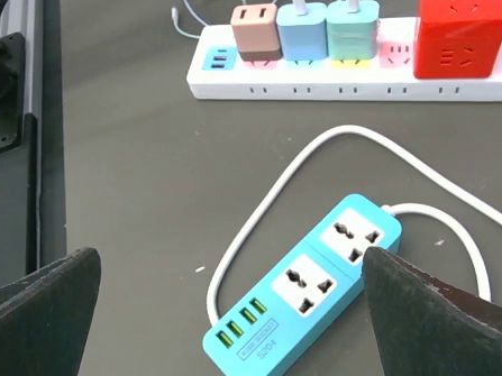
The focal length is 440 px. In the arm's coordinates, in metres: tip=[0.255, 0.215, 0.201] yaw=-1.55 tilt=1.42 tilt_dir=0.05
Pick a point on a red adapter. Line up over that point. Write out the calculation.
Red adapter: at (464, 5)
Where the gripper would land: (281, 356)
Error right in the picture ≈ 0.152 m
Error up in the picture ≈ 0.228 m
Picture right, in the arm's axes = (cos(yaw), sin(yaw)) = (cos(-1.55), sin(-1.55)) = (0.021, -1.000)
Picture up, in the arm's axes = (-sin(yaw), cos(yaw)) = (1.000, 0.021)
Move = error right · picture right + error up · picture up = 0.152 · (0.021, -1.000) + 0.228 · (1.000, 0.021) = (0.231, -0.147) m
New position = tip + move = (0.255, 0.215) + (0.231, -0.147) = (0.486, 0.068) m
Distance to move = √(0.231² + (-0.147)²) = 0.274 m
Already lined up (within 0.02 m)? 0.274 ≥ 0.02, so no
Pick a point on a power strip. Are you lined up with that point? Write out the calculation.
Power strip: at (275, 322)
Where the gripper would land: (281, 356)
Error right in the picture ≈ -0.004 m
Error up in the picture ≈ 0.022 m
Picture right, in the arm's axes = (cos(yaw), sin(yaw)) = (cos(-1.55), sin(-1.55)) = (0.021, -1.000)
Picture up, in the arm's axes = (-sin(yaw), cos(yaw)) = (1.000, 0.021)
Move = error right · picture right + error up · picture up = -0.004 · (0.021, -1.000) + 0.022 · (1.000, 0.021) = (0.022, 0.004) m
New position = tip + move = (0.255, 0.215) + (0.022, 0.004) = (0.277, 0.219) m
Distance to move = √(0.022² + 0.004²) = 0.022 m
Lined up (within 0.02 m)? 0.022 ≥ 0.02, so no
